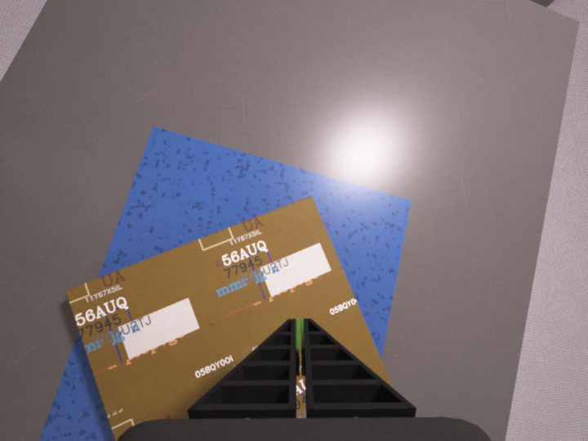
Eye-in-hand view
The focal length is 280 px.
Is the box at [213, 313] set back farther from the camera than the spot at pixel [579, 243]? Nope
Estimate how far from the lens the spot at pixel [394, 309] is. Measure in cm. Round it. I'd estimate 24 centimetres.
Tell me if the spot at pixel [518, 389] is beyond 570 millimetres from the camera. Yep
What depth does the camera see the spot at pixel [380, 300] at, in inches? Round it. I'd estimate 10 inches.
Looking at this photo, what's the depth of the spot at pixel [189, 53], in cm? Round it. The camera is 25 centimetres from the spot at pixel [189, 53].
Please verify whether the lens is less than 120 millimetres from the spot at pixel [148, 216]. Nope
